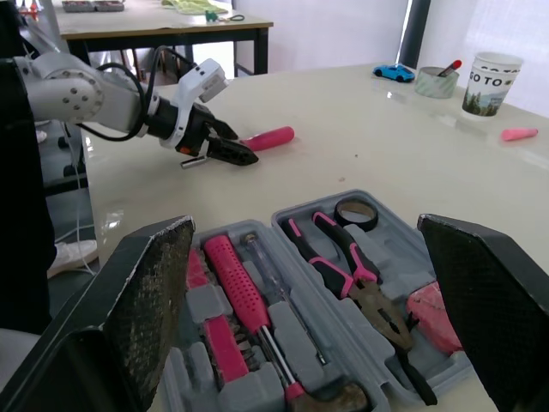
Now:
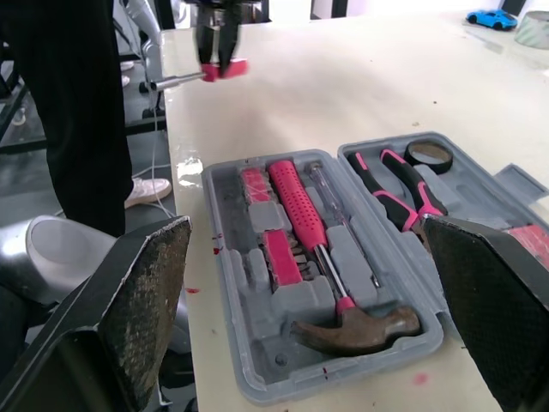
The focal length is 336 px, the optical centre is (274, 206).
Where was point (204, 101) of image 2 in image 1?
[131, 172]
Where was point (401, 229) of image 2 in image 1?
[339, 297]
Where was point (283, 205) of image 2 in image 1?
[222, 286]
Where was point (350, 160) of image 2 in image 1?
[284, 227]
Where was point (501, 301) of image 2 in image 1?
on the gripper
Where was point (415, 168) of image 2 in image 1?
[345, 229]
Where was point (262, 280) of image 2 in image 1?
[206, 378]
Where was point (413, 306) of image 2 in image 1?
[359, 382]
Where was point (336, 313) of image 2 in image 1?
[286, 404]
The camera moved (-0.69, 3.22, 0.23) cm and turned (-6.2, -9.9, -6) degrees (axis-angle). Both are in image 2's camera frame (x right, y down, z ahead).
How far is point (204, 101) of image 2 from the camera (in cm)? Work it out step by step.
Same point in image 1: (131, 172)
Lens distortion: small
With the camera's turn undone = (131, 172) rotated by (6.2, 9.9, 6) degrees = (199, 126)
Disparity in y = 126 - 101 = 25 px
Pixels from centre = 126 - 206 = -80 px
Depth = (focal length * move down - pixels from centre * move ahead) / disparity = (336 * 3.22 - (-80) * 0.23) / 25 = (1081.92 - (-18.4)) / 25 = 1100.32 / 25 = 44.0 cm
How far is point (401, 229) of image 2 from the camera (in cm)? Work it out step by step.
Same point in image 1: (339, 297)
Lens distortion: small
With the camera's turn undone = (339, 297) rotated by (6.2, 9.9, 6) degrees = (391, 272)
Disparity in y = 272 - 229 = 43 px
Pixels from centre = 272 - 206 = 66 px
Depth = (focal length * move down - pixels from centre * move ahead) / disparity = (336 * 3.22 - 66 * 0.23) / 43 = (1081.92 - 15.18) / 43 = 1066.74 / 43 = 24.8 cm
